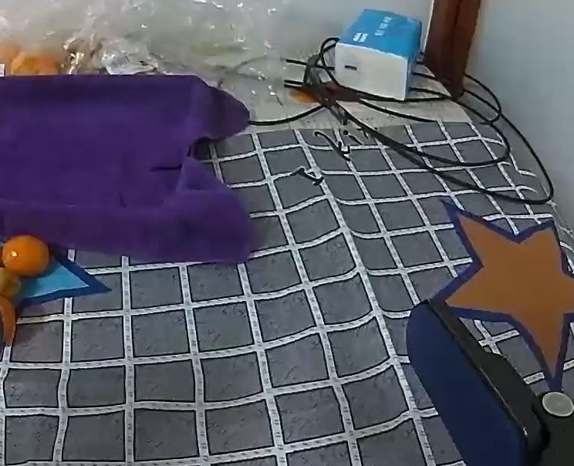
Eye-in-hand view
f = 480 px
### Under 20 centimeters from the camera, the spot at (293,78)?
no

### At what distance from the camera does the spot at (455,269) appear? Answer in a sentence.
The z-distance from the camera to the spot at (455,269) is 36.4 centimeters.

### which is nearer, the spot at (62,463) or the spot at (254,102)
Answer in a sentence.
The nearer to the camera, of the spot at (62,463) and the spot at (254,102), is the spot at (62,463).

